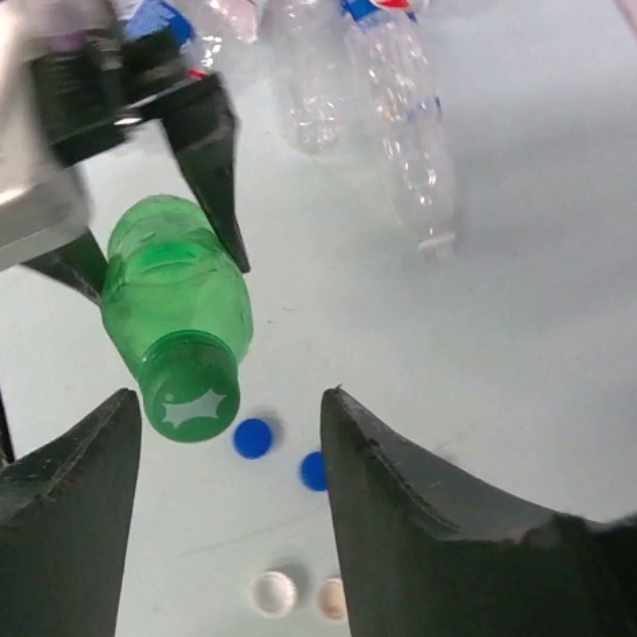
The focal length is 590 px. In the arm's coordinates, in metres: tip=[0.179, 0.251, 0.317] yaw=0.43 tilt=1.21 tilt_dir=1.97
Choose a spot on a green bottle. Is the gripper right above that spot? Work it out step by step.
Green bottle: at (176, 299)
Where the gripper would land: (221, 421)
Offset right in the image ~ -0.015 m
Offset up in the image ~ 0.046 m
Image right, in the arm's axes = (cos(yaw), sin(yaw)) = (cos(0.43), sin(0.43)) = (0.909, 0.417)
Image up, in the arm's axes = (-sin(yaw), cos(yaw)) = (-0.417, 0.909)
Move = offset right * image right + offset up * image up = -0.015 * (0.909, 0.417) + 0.046 * (-0.417, 0.909) = (-0.033, 0.036) m
Target = tip + move = (0.179, 0.251) + (-0.033, 0.036) = (0.146, 0.287) m
Distance to move = sqrt((-0.033)**2 + 0.036**2) = 0.049 m
Lined up (within 0.02 m)? 0.049 >= 0.02, so no
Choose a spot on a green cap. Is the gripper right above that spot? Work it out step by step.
Green cap: at (188, 374)
Where the gripper would land: (221, 421)
Offset right in the image ~ -0.011 m
Offset up in the image ~ 0.013 m
Image right, in the arm's axes = (cos(yaw), sin(yaw)) = (cos(0.43), sin(0.43)) = (0.909, 0.417)
Image up, in the arm's axes = (-sin(yaw), cos(yaw)) = (-0.417, 0.909)
Move = offset right * image right + offset up * image up = -0.011 * (0.909, 0.417) + 0.013 * (-0.417, 0.909) = (-0.015, 0.007) m
Target = tip + move = (0.179, 0.251) + (-0.015, 0.007) = (0.164, 0.258) m
Distance to move = sqrt((-0.015)**2 + 0.007**2) = 0.017 m
Lined up (within 0.02 m)? 0.017 < 0.02, so yes
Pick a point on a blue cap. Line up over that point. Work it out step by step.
Blue cap: at (253, 433)
Where the gripper would land: (221, 421)
Offset right in the image ~ 0.038 m
Offset up in the image ~ 0.037 m, after correcting for the viewing angle (in raw pixels, the point is below the landing spot)
Image right, in the arm's axes = (cos(yaw), sin(yaw)) = (cos(0.43), sin(0.43)) = (0.909, 0.417)
Image up, in the arm's axes = (-sin(yaw), cos(yaw)) = (-0.417, 0.909)
Move = offset right * image right + offset up * image up = 0.038 * (0.909, 0.417) + 0.037 * (-0.417, 0.909) = (0.019, 0.049) m
Target = tip + move = (0.179, 0.251) + (0.019, 0.049) = (0.198, 0.300) m
Distance to move = sqrt(0.019**2 + 0.049**2) = 0.053 m
Lined up before the move (within 0.02 m)? 0.053 >= 0.02, so no
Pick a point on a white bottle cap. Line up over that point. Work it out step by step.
White bottle cap: at (272, 589)
Where the gripper would land: (221, 421)
Offset right in the image ~ 0.051 m
Offset up in the image ~ -0.075 m
Image right, in the arm's axes = (cos(yaw), sin(yaw)) = (cos(0.43), sin(0.43)) = (0.909, 0.417)
Image up, in the arm's axes = (-sin(yaw), cos(yaw)) = (-0.417, 0.909)
Move = offset right * image right + offset up * image up = 0.051 * (0.909, 0.417) + (-0.075) * (-0.417, 0.909) = (0.078, -0.047) m
Target = tip + move = (0.179, 0.251) + (0.078, -0.047) = (0.257, 0.204) m
Distance to move = sqrt(0.078**2 + (-0.047)**2) = 0.091 m
Lined up before the move (within 0.02 m)? 0.091 >= 0.02, so no
